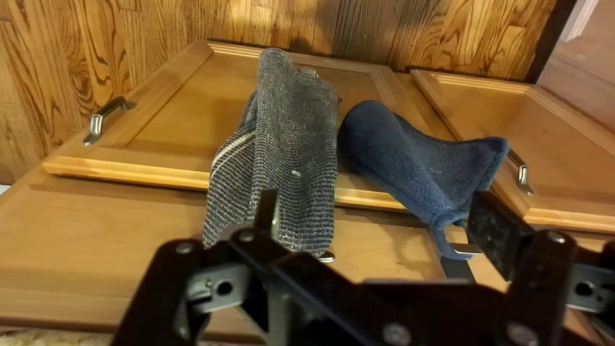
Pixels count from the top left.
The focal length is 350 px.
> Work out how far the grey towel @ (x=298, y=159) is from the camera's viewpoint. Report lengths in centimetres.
34.6
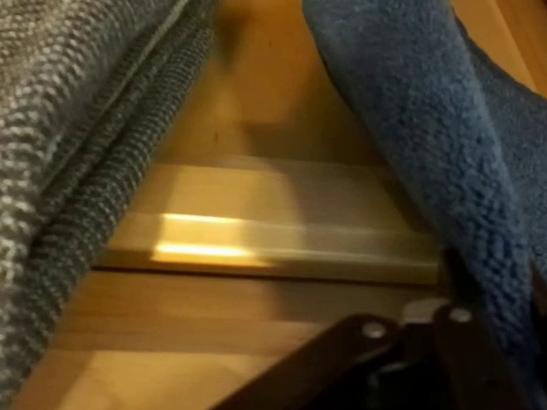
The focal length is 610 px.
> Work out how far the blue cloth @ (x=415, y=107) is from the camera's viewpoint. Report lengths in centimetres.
16.3
